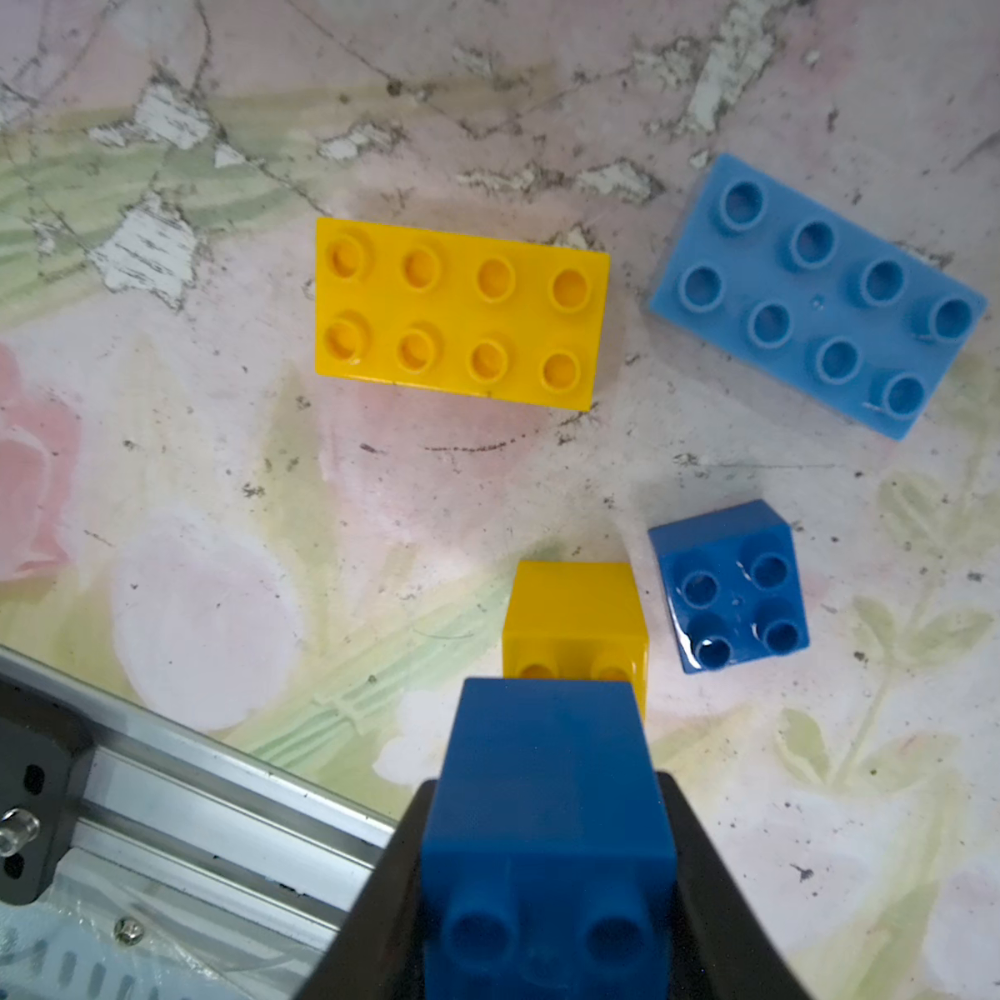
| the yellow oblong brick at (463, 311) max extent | 63 millimeters |
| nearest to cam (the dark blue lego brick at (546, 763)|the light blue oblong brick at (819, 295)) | The dark blue lego brick |
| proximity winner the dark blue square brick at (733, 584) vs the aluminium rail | The dark blue square brick |
